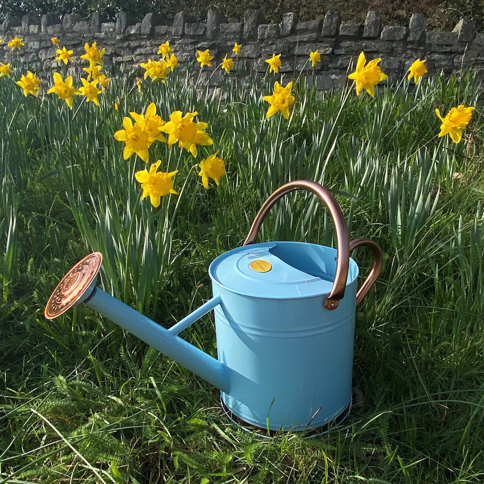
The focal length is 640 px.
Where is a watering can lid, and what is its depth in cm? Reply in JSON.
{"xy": [278, 270], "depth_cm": 87.1}
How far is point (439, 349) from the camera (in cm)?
101.3
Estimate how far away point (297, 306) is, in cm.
82.1
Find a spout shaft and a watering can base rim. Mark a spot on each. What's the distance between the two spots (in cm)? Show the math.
Spout shaft: pixel (160, 339), depth ≈ 84.4 cm
Watering can base rim: pixel (284, 432), depth ≈ 89.4 cm
Gap in the image plane ≈ 21.7 cm
Depth gap = 89.4 - 84.4 = 5.0 cm
Distance = sqrt(gap in the image plane^2 + depth gap^2) = sqrt(21.7^2 + 5.0^2) = 22.3 cm
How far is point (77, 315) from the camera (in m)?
1.080
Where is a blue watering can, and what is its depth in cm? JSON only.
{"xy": [263, 323], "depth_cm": 83.8}
